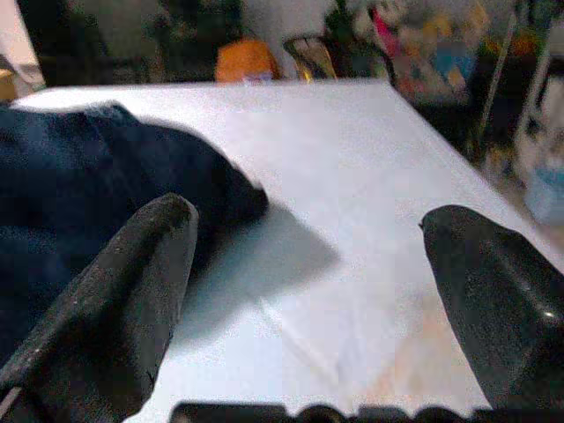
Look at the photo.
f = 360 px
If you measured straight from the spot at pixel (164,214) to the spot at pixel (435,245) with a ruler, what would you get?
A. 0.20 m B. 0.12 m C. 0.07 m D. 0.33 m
C.

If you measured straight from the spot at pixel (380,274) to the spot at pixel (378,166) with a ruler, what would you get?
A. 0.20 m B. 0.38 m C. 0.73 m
A.

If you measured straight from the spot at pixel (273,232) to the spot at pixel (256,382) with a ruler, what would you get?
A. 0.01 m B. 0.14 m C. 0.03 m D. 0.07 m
B.

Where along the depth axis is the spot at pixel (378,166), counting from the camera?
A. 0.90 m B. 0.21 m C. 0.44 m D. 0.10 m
C.

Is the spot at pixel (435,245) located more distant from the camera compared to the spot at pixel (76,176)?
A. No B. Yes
A.

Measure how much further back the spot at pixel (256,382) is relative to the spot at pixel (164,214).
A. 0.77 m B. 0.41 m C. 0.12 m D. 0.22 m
C.

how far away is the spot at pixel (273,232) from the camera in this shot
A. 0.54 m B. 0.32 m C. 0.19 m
B.

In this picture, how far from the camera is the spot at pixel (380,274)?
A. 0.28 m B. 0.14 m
A.

